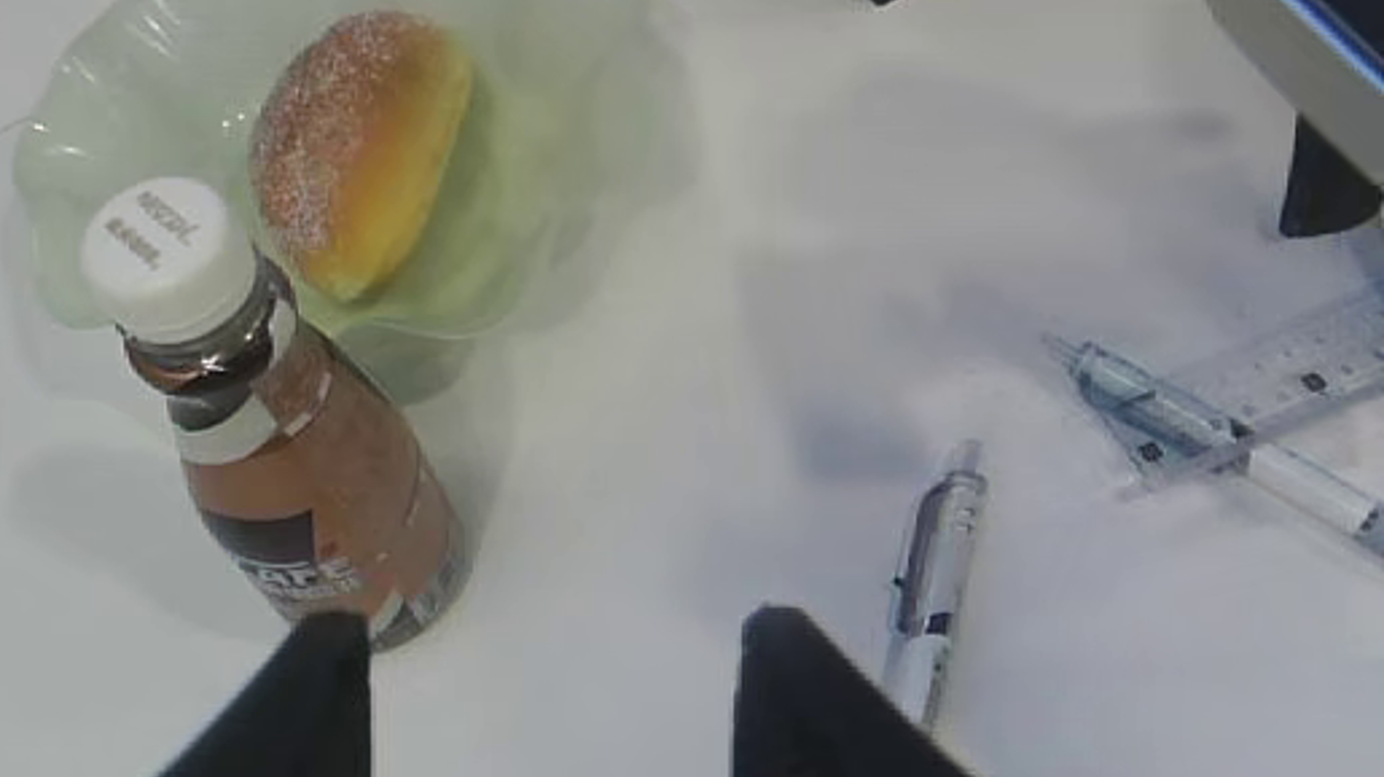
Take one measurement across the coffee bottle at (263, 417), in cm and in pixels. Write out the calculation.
Physical size: about 4.6 cm
Opposite edges: (189, 478), (341, 355)
Size in the image = sqrt((341 - 189)^2 + (478 - 355)^2) = 196 px
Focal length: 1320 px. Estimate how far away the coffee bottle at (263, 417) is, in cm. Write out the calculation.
Distance from the camera = focal length * physical size / size in the image = 1320 * 4.6 / 196 = 31.0 cm
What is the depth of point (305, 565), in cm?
32.9
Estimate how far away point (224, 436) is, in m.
0.30
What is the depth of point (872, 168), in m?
0.45
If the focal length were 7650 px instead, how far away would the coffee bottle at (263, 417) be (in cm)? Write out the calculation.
Distance from the camera = focal length * physical size / size in the image = 7650 * 4.6 / 196 = 179.5 cm
